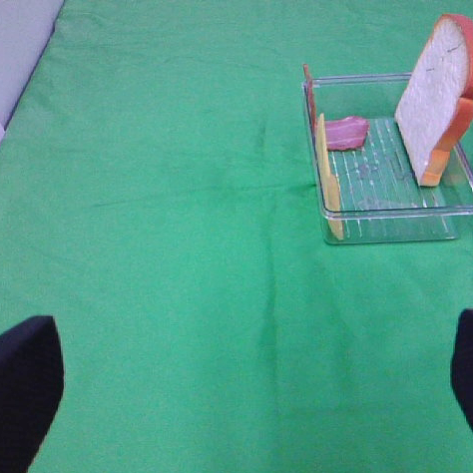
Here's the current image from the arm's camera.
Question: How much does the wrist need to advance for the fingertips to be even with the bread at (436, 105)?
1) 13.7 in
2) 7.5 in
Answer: 1

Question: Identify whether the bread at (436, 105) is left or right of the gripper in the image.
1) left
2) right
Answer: 2

